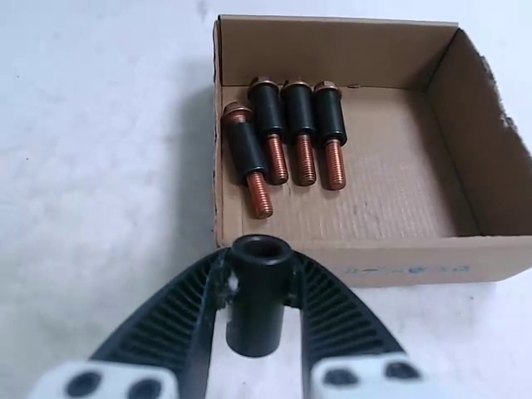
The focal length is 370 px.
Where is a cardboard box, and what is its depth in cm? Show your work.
Location: (433, 208)
Opposite edges: (373, 20), (373, 286)
Size in pixels = 286 - 20 = 266 px
Actual size ≈ 15.4 cm
Distance = focal length × actual size / size in pixels = 370 × 15.4 / 266 = 21.4 cm
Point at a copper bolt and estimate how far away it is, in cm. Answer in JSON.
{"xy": [303, 145], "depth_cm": 22.3}
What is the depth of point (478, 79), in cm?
21.9
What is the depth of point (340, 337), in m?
0.088
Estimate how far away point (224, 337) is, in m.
0.176
